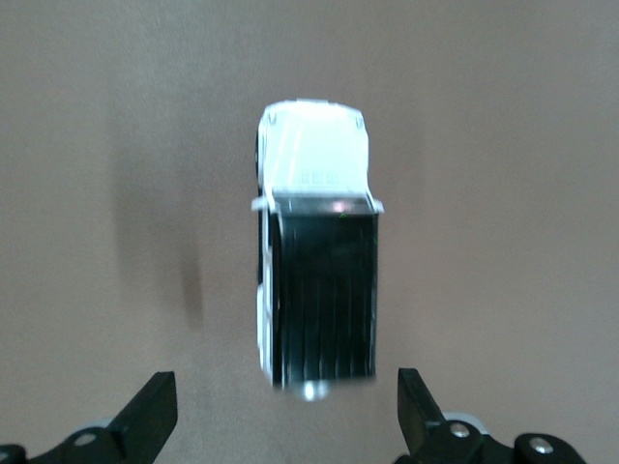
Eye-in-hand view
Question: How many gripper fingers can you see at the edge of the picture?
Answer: Two

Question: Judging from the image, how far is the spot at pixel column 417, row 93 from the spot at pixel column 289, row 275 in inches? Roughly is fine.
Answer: 5 inches.

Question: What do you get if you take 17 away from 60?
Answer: 43

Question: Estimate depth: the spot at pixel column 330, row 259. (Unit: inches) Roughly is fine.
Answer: 5 inches.

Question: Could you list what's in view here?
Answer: A white and black toy car, two black gripper fingers, a brownish-grey surface

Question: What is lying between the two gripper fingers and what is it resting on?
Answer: A toy car is resting on a plain brownish-grey surface.

